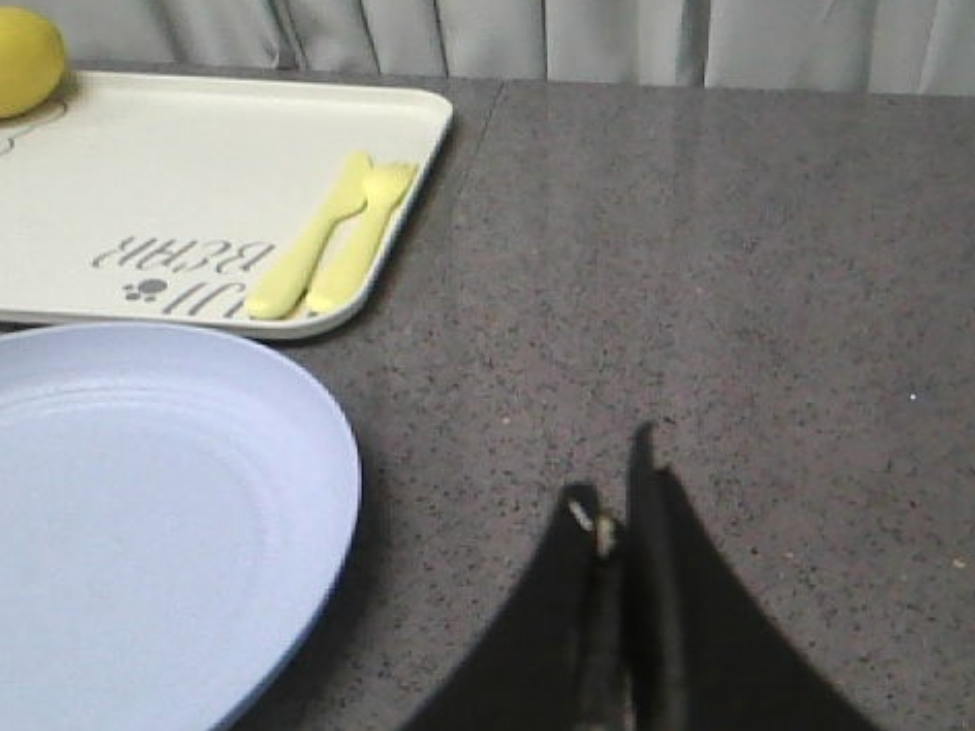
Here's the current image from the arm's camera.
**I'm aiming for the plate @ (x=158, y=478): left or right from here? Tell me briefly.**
Hmm, left.

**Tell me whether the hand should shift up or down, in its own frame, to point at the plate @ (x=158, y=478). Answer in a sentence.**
Move the gripper down.

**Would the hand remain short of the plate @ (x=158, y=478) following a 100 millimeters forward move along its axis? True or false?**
True

